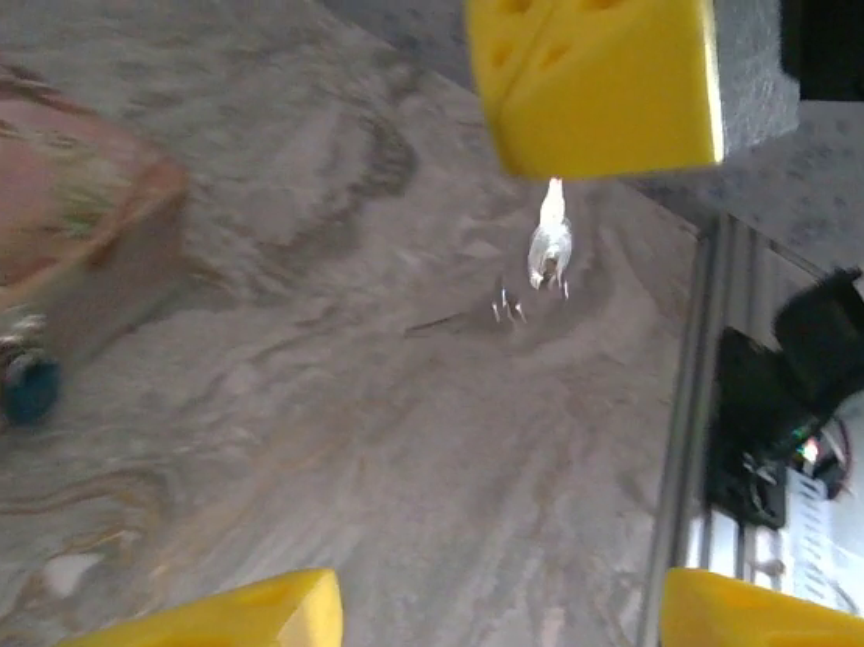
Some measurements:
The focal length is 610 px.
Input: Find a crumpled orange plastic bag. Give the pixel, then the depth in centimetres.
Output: I can't spot any crumpled orange plastic bag.
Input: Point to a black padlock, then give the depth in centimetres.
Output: I can't tell, because I don't see any black padlock.
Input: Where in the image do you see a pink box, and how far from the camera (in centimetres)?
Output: (80, 216), 29 centimeters
